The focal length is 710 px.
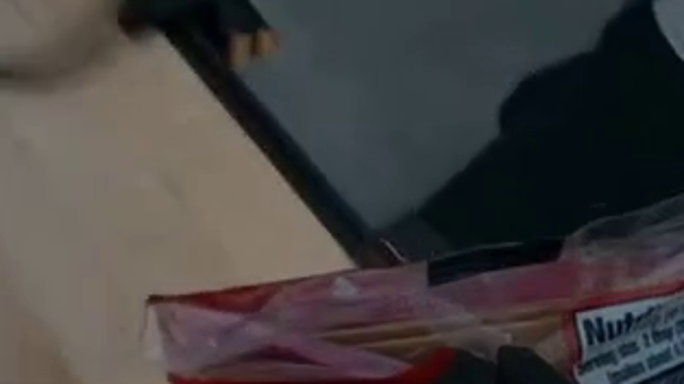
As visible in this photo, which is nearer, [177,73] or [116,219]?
[116,219]

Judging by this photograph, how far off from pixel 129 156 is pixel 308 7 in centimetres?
111.7

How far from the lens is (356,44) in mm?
1447

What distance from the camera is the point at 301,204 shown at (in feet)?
1.41

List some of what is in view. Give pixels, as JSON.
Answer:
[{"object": "red popcorn bag", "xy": [386, 372]}]

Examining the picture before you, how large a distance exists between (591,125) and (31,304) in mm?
531

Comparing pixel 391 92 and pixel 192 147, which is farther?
pixel 391 92

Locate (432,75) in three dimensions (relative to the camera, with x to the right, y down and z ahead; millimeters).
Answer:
(183, -229, 1412)

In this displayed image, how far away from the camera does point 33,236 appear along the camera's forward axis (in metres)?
0.41

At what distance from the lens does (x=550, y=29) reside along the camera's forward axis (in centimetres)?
149.8

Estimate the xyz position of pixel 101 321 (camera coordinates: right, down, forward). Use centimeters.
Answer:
(-12.3, 6.8, 38.0)

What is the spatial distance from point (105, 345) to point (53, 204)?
0.09 m

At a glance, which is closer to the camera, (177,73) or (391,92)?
(177,73)

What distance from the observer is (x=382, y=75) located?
4.614 ft

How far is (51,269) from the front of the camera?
0.40 meters

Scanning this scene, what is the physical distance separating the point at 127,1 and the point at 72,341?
241mm

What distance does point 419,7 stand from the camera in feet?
4.96

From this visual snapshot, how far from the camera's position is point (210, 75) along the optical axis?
0.48 meters
